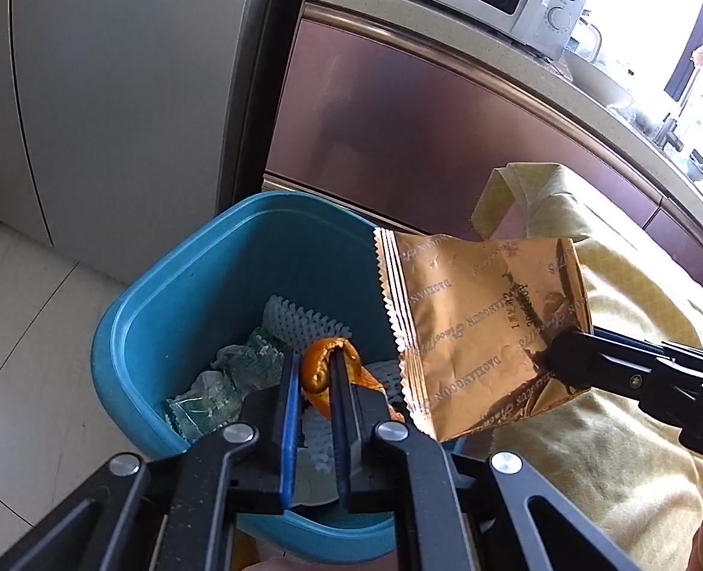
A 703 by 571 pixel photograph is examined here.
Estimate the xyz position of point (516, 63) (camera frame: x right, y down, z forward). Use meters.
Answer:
(0.251, -0.314, 0.428)

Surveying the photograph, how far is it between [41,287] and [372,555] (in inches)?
42.97

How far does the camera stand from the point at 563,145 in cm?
50.0

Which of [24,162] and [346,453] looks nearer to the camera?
[346,453]

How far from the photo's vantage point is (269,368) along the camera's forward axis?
0.299 m

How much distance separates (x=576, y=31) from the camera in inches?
27.63

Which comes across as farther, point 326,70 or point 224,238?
point 326,70

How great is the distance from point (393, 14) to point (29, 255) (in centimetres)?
115.2

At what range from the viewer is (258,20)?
0.410 meters

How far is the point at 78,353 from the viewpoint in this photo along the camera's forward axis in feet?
2.367

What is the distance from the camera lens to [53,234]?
771 millimetres

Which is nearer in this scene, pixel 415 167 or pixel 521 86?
pixel 521 86

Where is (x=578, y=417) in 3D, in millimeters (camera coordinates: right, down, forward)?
(111, 64, 147)

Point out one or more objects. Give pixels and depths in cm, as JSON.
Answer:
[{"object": "wrapper", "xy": [477, 323], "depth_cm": 13.4}, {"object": "grey fridge", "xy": [115, 57], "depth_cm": 41.1}, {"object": "purple cabinet", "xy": [428, 131], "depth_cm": 54.0}, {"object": "blue trash bin", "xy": [164, 299], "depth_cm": 19.7}]

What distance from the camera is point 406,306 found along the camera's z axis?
135mm

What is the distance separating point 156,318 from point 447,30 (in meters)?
0.505

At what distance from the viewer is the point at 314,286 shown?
300 mm

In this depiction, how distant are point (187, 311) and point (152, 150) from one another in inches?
18.06
